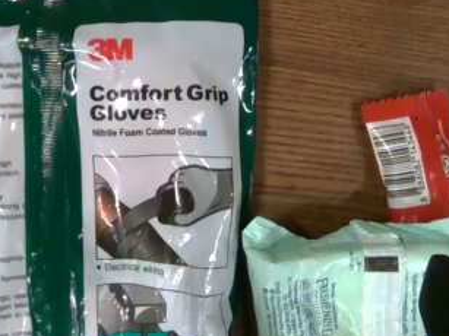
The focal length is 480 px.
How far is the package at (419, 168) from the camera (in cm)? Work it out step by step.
True span ~ 4.6 cm
Edge pixels: (403, 97), (432, 219)
Span in pixels = sqrt((432 - 403)**2 + (219 - 97)**2) = 125 px
Depth = focal length * true span / span in pixels = 480 * 4.6 / 125 = 17.7 cm
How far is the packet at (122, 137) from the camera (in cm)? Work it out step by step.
True span ~ 8.4 cm
Edge pixels: (27, 137), (253, 137)
Span in pixels = 253 - 27 = 226 px
Depth = focal length * true span / span in pixels = 480 * 8.4 / 226 = 17.8 cm
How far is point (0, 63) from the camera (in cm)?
17.9
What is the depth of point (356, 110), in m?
0.18
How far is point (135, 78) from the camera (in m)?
0.18
